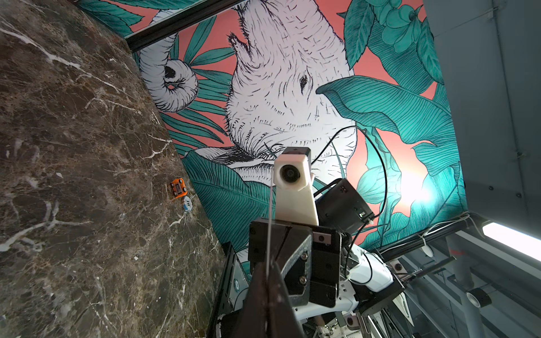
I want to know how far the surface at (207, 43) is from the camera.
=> Around 62 centimetres.
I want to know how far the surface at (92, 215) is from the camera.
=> Around 27 centimetres.
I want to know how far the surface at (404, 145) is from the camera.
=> Around 72 centimetres.
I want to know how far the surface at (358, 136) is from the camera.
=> Around 70 centimetres.
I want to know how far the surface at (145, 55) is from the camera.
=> Around 62 centimetres.
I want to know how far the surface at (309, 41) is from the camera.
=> Around 64 centimetres.
